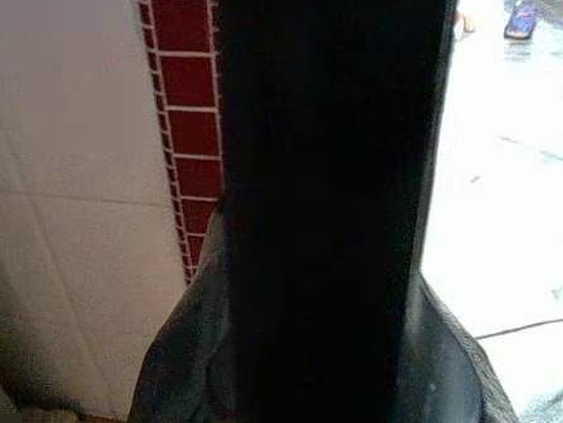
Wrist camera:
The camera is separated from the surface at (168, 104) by 47 centimetres.
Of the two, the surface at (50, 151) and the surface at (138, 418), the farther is the surface at (50, 151).
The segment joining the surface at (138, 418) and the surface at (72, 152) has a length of 52 centimetres.
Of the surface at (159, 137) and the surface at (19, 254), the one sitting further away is the surface at (19, 254).
